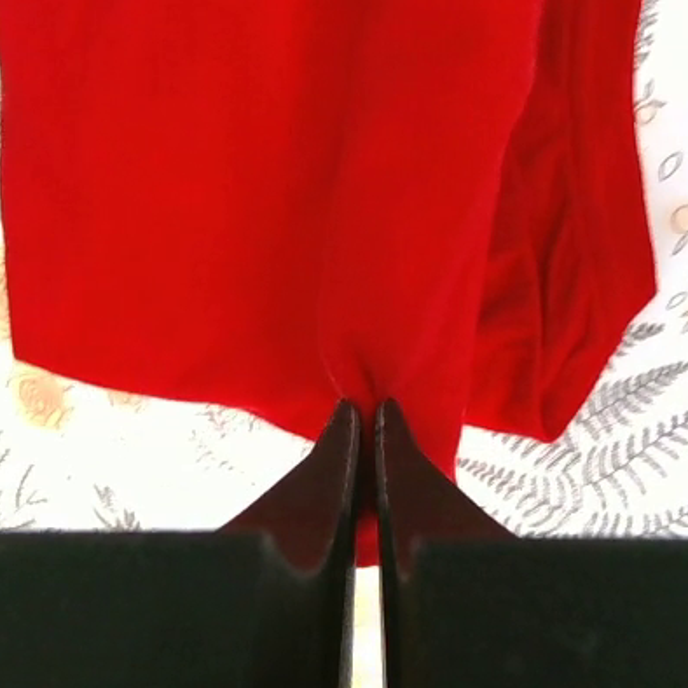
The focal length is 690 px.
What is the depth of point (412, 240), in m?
0.162
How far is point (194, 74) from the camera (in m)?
0.210
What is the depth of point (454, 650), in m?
0.031
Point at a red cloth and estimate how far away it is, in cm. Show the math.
Location: (318, 165)
Endpoints: (2, 186), (639, 186)
Apparent span = 639 - 2 = 637 px
Real span ~ 21.0 cm
Depth = focal length * real span / apparent span = 690 * 21.0 / 637 = 22.7 cm
